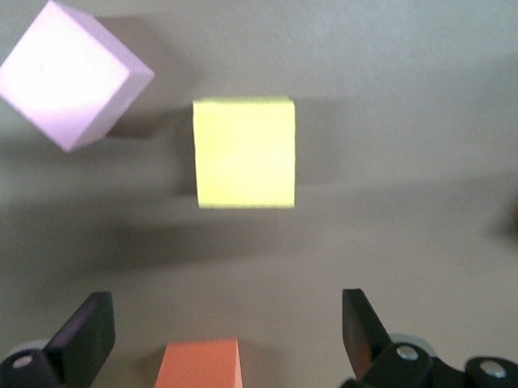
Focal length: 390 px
> Camera's view: is rightward or leftward the way to push the pink foam cube @ (69, 76) so it ends up touching the orange block @ (204, 367)?
[a] leftward
[b] rightward
b
> If we keep only the pixel columns to the right of the pink foam cube @ (69, 76)'s center, is the orange block @ (204, 367)'s center kept?
[a] no
[b] yes
b
> Scanning this photo from top to bottom, which do you reach first, the matte yellow foam cube @ (244, 136) or the orange block @ (204, 367)?
[a] the orange block
[b] the matte yellow foam cube
b
